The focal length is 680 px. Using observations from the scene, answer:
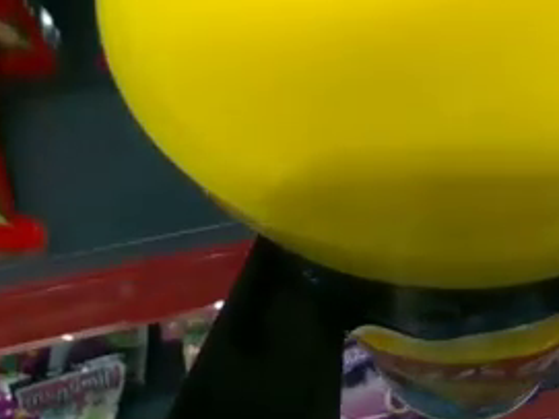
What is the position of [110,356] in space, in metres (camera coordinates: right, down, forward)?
(-0.180, 0.161, 0.797)

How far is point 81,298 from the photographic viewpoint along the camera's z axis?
0.389m

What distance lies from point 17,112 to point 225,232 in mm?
178

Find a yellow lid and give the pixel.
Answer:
[467,21]

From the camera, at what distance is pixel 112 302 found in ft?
1.284

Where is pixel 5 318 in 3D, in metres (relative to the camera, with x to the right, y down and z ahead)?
(-0.142, 0.058, 0.393)

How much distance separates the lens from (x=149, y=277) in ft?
1.264

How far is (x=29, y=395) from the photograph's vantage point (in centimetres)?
76.3

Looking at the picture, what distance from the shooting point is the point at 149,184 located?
0.413 meters

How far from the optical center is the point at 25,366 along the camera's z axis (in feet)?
2.624

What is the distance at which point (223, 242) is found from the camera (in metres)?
0.379

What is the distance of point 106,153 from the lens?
0.433 meters
